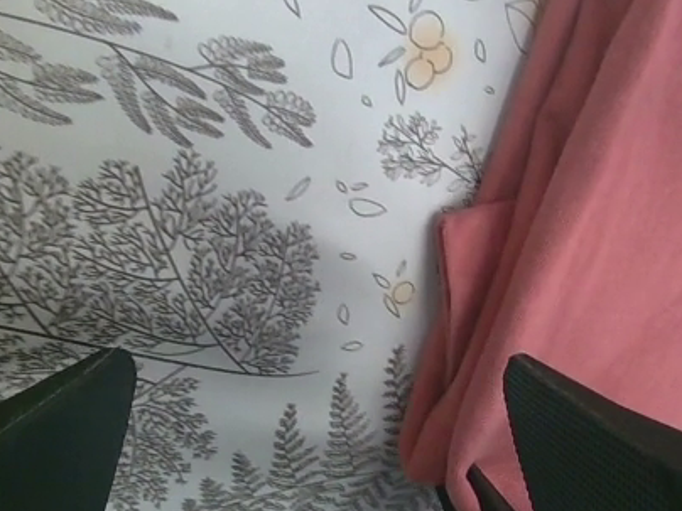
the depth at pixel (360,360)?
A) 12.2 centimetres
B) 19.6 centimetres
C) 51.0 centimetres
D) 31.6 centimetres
B
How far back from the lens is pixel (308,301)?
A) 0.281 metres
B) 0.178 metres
B
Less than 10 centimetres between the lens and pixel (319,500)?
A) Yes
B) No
B
